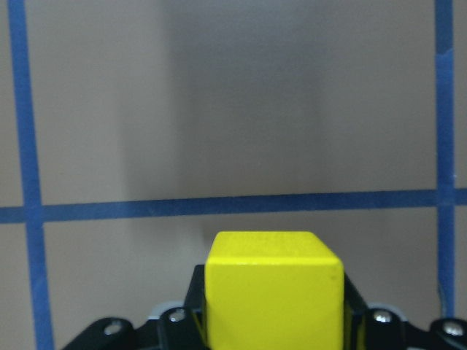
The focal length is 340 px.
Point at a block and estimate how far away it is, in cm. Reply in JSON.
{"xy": [274, 286], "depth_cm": 12.4}
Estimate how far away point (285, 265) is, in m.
0.123
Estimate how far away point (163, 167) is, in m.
0.202
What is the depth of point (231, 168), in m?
0.201
